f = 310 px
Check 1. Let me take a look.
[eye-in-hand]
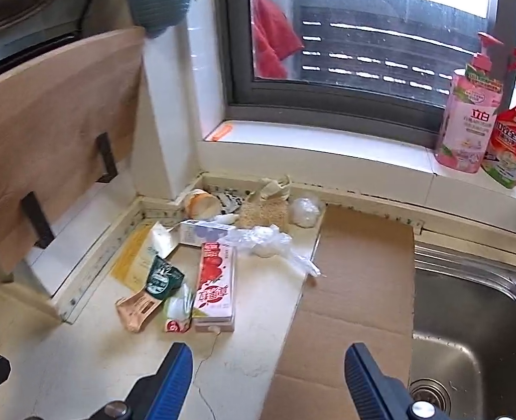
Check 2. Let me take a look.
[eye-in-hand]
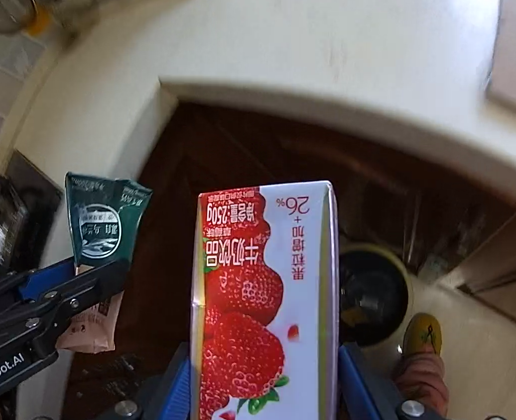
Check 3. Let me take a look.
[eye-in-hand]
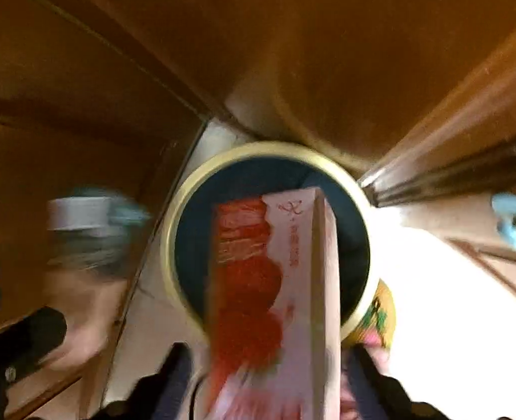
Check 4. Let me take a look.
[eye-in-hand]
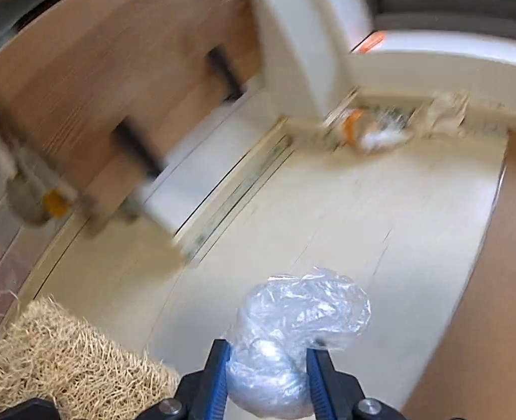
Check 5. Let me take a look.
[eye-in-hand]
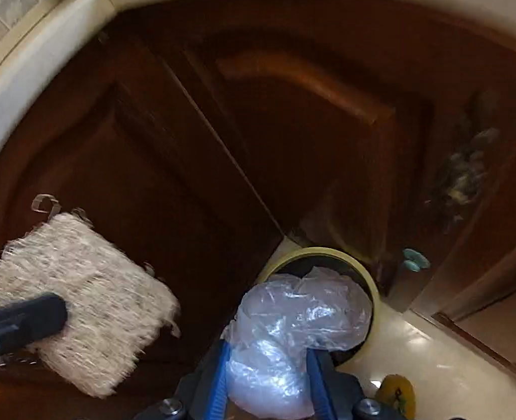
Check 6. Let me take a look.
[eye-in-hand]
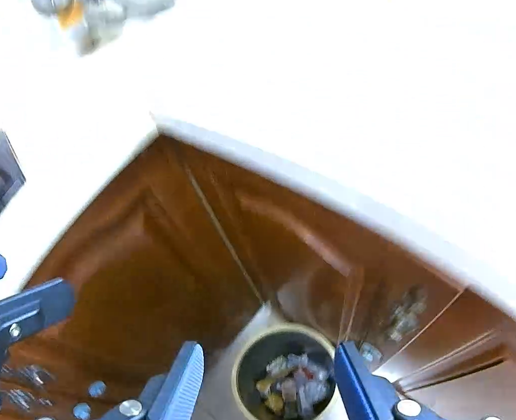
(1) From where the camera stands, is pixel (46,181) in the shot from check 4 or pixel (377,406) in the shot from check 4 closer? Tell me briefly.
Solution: Pixel (377,406) in the shot from check 4 is nearer.
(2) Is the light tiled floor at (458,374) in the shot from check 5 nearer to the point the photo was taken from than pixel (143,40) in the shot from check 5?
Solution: no
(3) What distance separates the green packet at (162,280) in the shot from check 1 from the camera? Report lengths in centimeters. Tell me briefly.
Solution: Roughly 40.0 cm from the viewpoint.
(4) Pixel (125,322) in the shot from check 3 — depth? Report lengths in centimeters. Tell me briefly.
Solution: It's roughly 55.6 cm from the lens.
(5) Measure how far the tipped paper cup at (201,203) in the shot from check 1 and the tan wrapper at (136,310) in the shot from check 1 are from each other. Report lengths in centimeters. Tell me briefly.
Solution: I'd say 21.4 cm.
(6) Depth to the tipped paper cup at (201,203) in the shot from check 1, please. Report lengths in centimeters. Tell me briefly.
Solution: 51.4 cm or so.
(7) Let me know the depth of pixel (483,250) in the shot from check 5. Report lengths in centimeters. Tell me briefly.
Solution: Its depth is about 22.8 cm.
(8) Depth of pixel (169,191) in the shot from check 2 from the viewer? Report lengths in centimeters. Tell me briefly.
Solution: Somewhere near 37.9 cm.
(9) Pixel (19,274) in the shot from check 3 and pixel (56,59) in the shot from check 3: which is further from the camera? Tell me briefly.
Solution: That would be pixel (19,274) in the shot from check 3.
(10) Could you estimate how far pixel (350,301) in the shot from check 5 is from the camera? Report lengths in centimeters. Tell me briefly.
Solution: Its depth is about 13.3 cm.
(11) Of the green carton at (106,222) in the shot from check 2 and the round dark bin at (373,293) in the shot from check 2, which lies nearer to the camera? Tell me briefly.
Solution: The green carton is nearer the lens.
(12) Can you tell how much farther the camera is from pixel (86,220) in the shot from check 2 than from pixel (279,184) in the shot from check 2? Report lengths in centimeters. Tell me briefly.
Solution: I'd say 3.8 cm.
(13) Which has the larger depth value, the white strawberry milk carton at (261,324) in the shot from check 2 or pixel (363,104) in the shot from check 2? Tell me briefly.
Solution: Pixel (363,104) in the shot from check 2 sits farther back.
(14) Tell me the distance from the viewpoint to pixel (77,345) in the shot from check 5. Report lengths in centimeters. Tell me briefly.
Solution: Looks like 13.1 cm.
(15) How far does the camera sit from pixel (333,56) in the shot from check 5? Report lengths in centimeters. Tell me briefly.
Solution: Its depth is about 17.5 cm.
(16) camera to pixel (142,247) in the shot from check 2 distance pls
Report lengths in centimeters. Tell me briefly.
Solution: The depth is 36.9 cm.
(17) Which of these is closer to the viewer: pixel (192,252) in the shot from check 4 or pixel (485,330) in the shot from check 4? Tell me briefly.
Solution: That's pixel (485,330) in the shot from check 4.
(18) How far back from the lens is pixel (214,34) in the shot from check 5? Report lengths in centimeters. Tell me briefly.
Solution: It's roughly 22.4 cm from the lens.
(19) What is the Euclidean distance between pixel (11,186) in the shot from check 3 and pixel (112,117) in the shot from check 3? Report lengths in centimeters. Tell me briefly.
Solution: Somewhere around 13.8 cm.
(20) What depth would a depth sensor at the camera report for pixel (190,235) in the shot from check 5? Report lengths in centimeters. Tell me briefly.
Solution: About 50.2 cm from the camera.
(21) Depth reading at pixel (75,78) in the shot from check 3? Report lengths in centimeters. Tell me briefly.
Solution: Looks like 22.9 cm.
